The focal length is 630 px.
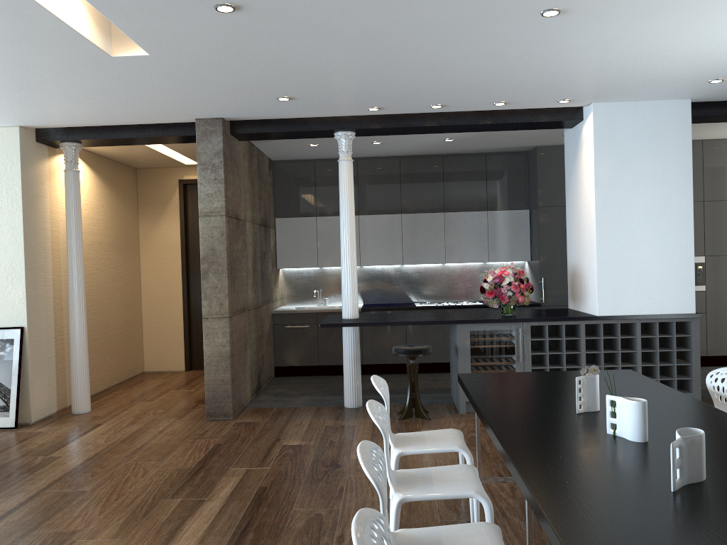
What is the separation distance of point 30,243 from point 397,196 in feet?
15.2

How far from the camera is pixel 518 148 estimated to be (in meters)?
8.52

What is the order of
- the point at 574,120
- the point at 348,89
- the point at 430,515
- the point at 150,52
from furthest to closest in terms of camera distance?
the point at 574,120, the point at 348,89, the point at 150,52, the point at 430,515

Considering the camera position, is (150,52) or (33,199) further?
(33,199)

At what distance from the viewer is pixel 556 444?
2692 mm

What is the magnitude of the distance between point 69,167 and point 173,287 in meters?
2.86

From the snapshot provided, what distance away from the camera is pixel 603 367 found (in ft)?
20.2

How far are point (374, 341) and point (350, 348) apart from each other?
188 centimetres

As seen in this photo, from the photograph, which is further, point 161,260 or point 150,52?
point 161,260

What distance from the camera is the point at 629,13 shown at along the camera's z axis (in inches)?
150

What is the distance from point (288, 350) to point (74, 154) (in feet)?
11.8

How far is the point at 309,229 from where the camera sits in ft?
29.1

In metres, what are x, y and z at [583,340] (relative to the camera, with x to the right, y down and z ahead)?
(2.16, 0.66, 6.16)

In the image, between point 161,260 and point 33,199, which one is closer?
point 33,199

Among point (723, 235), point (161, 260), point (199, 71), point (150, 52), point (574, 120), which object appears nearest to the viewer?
point (150, 52)

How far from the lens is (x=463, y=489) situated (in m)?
2.97

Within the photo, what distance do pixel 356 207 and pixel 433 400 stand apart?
3176 mm

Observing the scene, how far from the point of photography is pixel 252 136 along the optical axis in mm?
6664

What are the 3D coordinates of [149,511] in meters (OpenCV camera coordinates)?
(-1.35, 1.51, 3.98)

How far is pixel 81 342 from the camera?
6.74 meters

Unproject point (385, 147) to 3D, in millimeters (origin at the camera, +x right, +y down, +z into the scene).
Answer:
(279, -1614, 8109)

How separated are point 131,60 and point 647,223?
4.77 metres

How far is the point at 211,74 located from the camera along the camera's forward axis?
480cm
